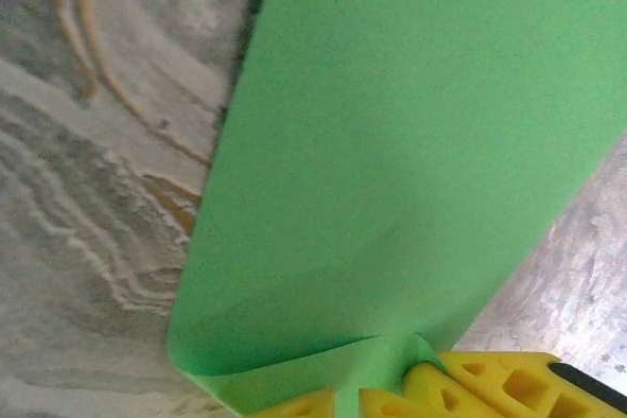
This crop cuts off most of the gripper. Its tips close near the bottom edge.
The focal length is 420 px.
<question>left/right + up/down from the tool axis to the thin bright green paper sheet at x=407, y=142</question>
<answer>1.1 centimeters to the right and 5.8 centimeters up to line up with the thin bright green paper sheet at x=407, y=142.</answer>
